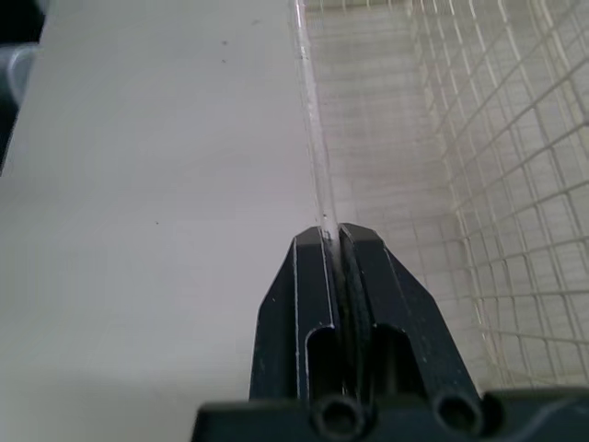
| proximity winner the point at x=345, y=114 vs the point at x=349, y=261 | the point at x=349, y=261 |
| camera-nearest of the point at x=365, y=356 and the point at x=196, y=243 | the point at x=365, y=356 |
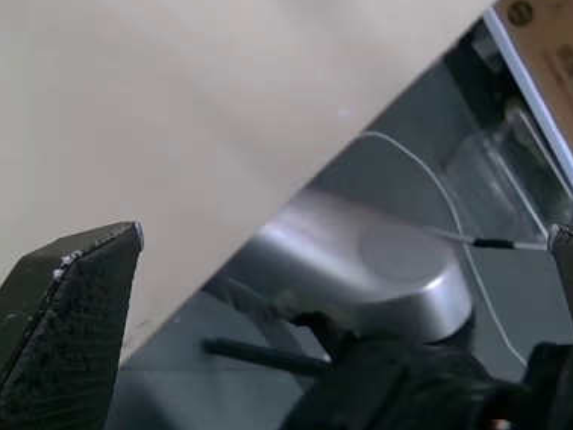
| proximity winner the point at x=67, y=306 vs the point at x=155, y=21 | the point at x=67, y=306 |
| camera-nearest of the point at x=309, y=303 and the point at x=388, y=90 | the point at x=388, y=90 |
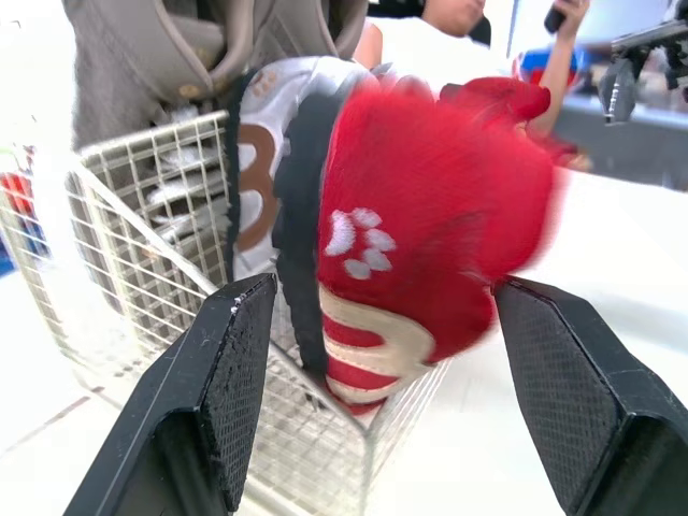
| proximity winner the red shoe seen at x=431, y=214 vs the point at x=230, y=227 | the red shoe seen at x=431, y=214 |
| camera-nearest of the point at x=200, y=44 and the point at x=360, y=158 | the point at x=360, y=158 |
